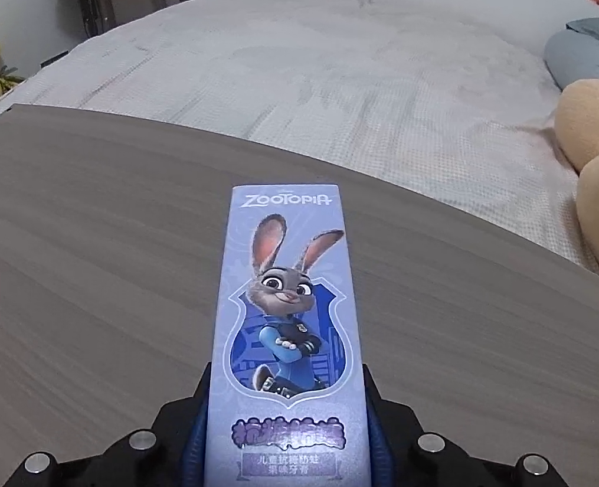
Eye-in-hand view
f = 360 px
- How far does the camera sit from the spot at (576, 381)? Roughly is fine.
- Approx. 0.14 meters
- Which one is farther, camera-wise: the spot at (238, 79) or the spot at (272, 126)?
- The spot at (238, 79)
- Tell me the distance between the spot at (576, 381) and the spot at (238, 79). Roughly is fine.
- Approx. 0.55 meters
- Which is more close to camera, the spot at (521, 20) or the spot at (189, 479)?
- The spot at (189, 479)
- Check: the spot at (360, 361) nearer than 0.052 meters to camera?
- Nope
